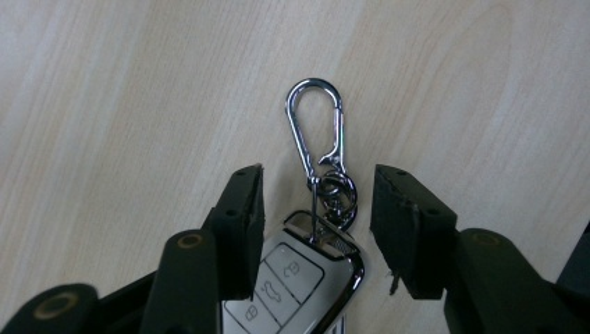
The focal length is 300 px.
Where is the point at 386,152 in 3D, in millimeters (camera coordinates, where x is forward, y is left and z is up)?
(118, -36, 6)

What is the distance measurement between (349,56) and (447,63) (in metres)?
0.04

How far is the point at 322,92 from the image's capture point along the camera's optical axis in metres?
0.12

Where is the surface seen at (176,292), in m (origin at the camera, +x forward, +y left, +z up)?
(0.052, 0.021, -0.022)

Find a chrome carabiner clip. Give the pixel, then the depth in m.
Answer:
[316,121], 0.120 m

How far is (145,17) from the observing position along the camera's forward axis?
12.3 cm

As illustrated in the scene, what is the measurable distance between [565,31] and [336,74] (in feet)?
0.27

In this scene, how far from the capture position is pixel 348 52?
4.59 inches

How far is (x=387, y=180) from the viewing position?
86mm

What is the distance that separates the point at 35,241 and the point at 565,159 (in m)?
0.22

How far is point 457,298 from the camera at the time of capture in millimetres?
62

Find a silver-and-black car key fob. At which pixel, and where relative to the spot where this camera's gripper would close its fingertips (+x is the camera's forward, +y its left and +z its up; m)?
[299,279], offset (-0.014, 0.008, -0.029)

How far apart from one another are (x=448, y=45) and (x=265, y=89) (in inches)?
2.82

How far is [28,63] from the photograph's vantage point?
0.427ft

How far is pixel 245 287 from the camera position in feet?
0.24

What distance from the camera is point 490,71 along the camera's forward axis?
0.11 metres
